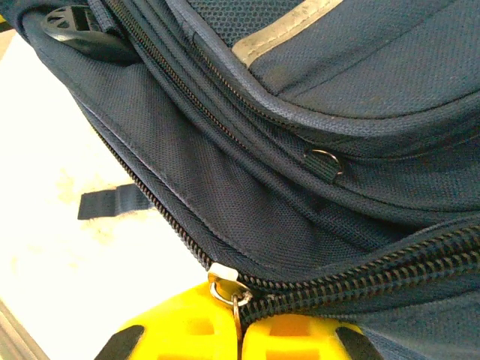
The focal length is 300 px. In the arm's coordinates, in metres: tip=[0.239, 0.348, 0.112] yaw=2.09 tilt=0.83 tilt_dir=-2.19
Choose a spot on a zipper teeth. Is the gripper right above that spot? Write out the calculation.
Zipper teeth: at (406, 277)
Where the gripper would land: (309, 286)
Offset right in the picture ≈ 0.046 m
Offset up in the picture ≈ 0.006 m
Picture right, in the arm's axes = (cos(yaw), sin(yaw)) = (cos(2.09), sin(2.09)) = (-0.496, 0.868)
Picture up, in the arm's axes = (-sin(yaw), cos(yaw)) = (-0.868, -0.496)
Move = offset right × picture right + offset up × picture up = 0.046 × (-0.496, 0.868) + 0.006 × (-0.868, -0.496) = (-0.028, 0.037) m
New position = tip + move = (0.239, 0.348) + (-0.028, 0.037) = (0.211, 0.385) m
Distance to move = √((-0.028)² + 0.037²) = 0.046 m
Lined up (within 0.02 m)? 0.046 ≥ 0.02, so no
